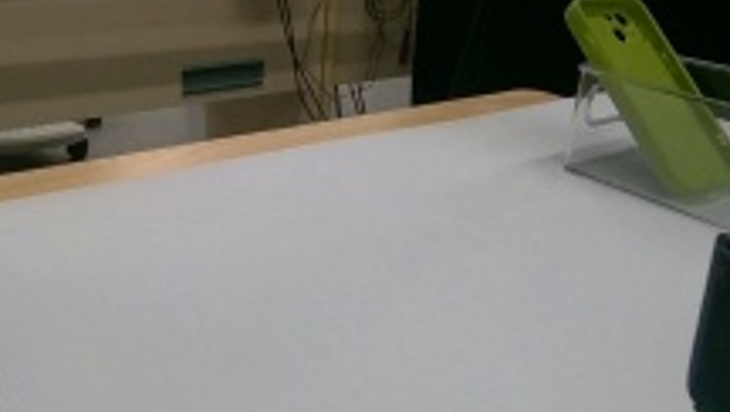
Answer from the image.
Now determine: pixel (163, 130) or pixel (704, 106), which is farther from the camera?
Pixel (163, 130)

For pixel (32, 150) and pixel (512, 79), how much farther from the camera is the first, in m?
0.47 m

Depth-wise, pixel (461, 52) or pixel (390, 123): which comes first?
Pixel (390, 123)

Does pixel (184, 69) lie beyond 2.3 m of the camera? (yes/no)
No

